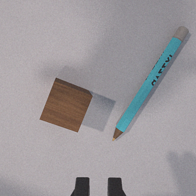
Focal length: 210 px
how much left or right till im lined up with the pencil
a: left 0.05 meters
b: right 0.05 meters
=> b: right 0.05 meters
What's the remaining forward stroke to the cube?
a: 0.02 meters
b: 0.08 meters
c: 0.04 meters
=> b: 0.08 meters
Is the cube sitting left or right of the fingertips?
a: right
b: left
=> b: left
